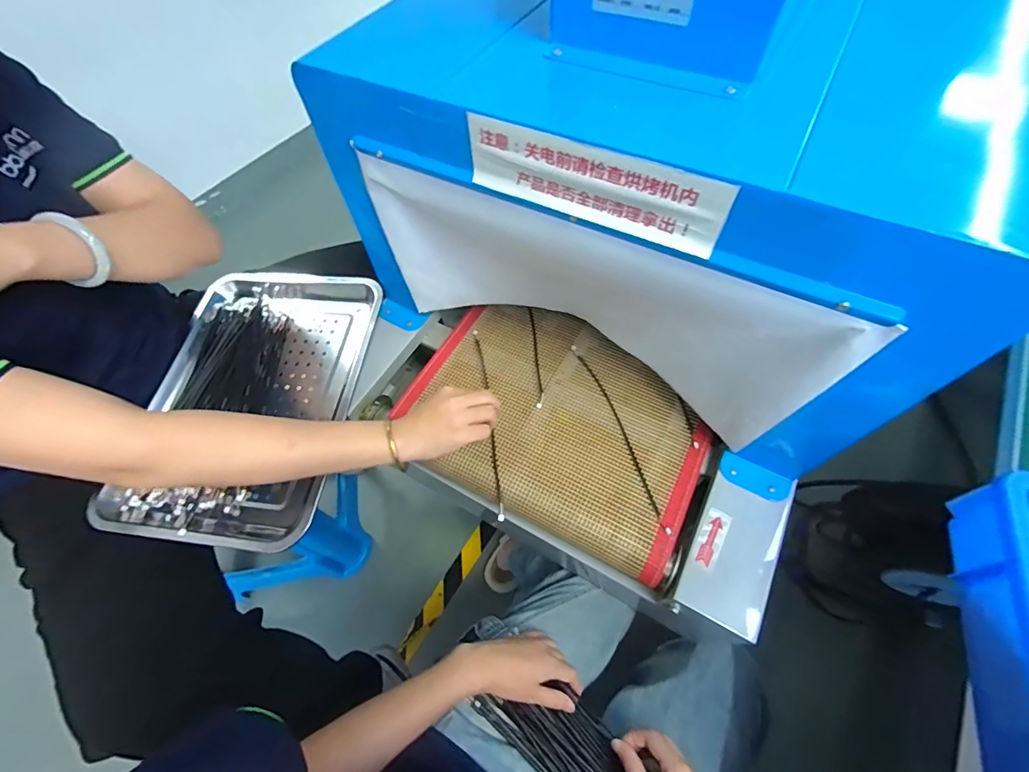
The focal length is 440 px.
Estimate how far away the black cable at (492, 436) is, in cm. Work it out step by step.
Opposite edges: (477, 330), (502, 521)
Physical size ≈ 26.1 cm
Apparent size = sqrt((502 - 477)^2 + (521 - 330)^2) = 193 px
Distance from the camera = focal length * physical size / apparent size = 440 * 26.1 / 193 = 59.5 cm
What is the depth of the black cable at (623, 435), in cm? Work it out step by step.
Opposite edges: (574, 346), (667, 532)
Physical size ≈ 27.4 cm
Apparent size = sqrt((667 - 574)^2 + (532 - 346)^2) = 208 px
Distance from the camera = focal length * physical size / apparent size = 440 * 27.4 / 208 = 58.0 cm
